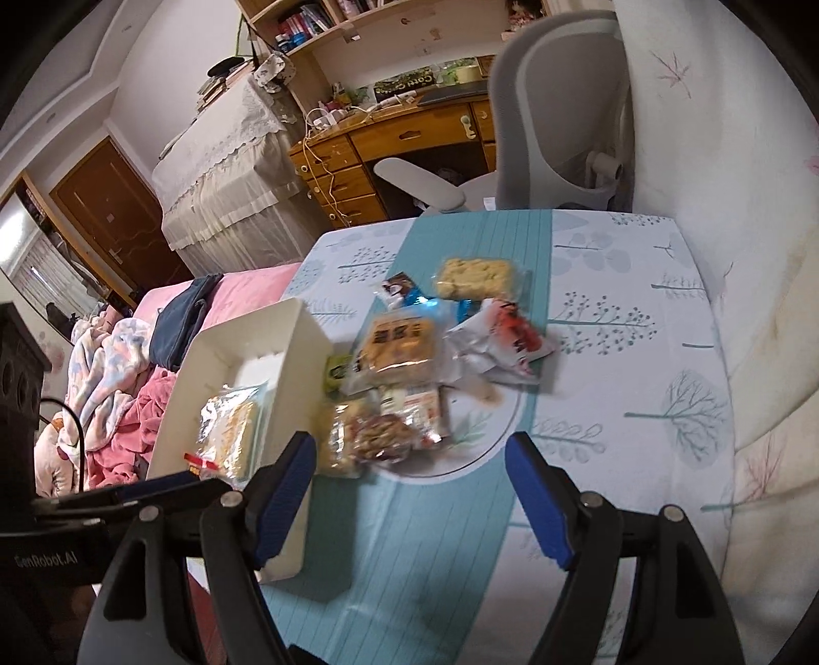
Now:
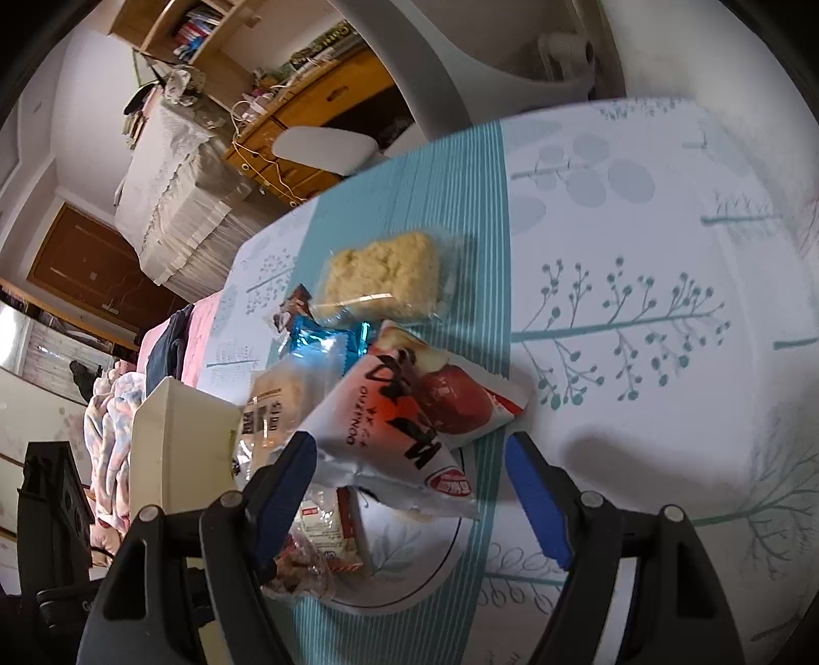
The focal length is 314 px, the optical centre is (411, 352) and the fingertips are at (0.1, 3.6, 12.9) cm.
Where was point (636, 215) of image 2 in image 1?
[617, 278]
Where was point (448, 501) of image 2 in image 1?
[525, 374]
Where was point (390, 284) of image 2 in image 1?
[490, 281]
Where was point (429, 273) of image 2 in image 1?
[511, 281]
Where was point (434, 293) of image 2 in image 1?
[513, 292]
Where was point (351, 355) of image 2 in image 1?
[460, 312]
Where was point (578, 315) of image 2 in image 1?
[581, 316]
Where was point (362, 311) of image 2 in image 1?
[469, 291]
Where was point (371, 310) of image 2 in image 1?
[476, 292]
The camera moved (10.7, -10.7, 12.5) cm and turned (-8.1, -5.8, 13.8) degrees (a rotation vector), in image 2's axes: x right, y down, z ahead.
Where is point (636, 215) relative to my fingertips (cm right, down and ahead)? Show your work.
Same point in image 1: (617, 278)
Lens distortion: too large to triangulate
Estimated depth ~ 14.0 cm
Right of the camera ~ 13.6 cm
Down from the camera ~ -8.3 cm
Offset = (right, down, depth) - fingertips = (13.6, -8.3, 14.0) - (0.1, 3.6, 12.9) = (13.5, -11.9, 1.1) cm
Is that point where the fingertips would close? no
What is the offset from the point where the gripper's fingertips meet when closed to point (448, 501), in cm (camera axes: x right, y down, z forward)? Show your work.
Same point in image 1: (525, 374)
Lens distortion: too large to triangulate
Estimated depth ~ 12.2 cm
Right of the camera ~ 1.6 cm
Down from the camera ~ 6.3 cm
Offset = (right, down, depth) - fingertips = (1.6, 6.3, 12.2) - (0.1, 3.6, 12.9) = (1.5, 2.7, -0.7) cm
Is that point where the fingertips would close? no
